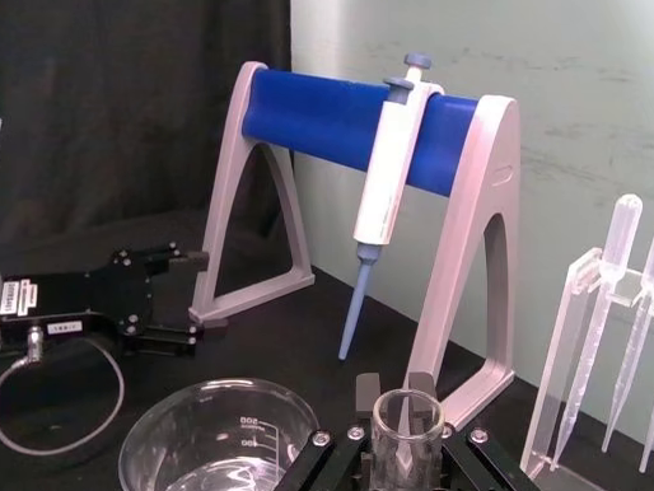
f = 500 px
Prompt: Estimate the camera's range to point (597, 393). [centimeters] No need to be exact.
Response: 76 centimeters

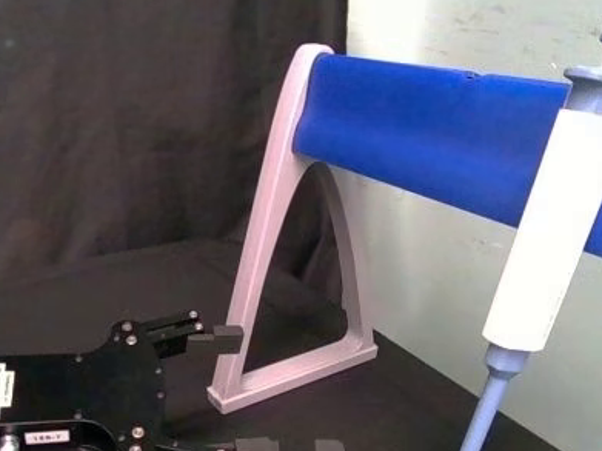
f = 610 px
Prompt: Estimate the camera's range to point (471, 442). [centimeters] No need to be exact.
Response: 29 centimeters

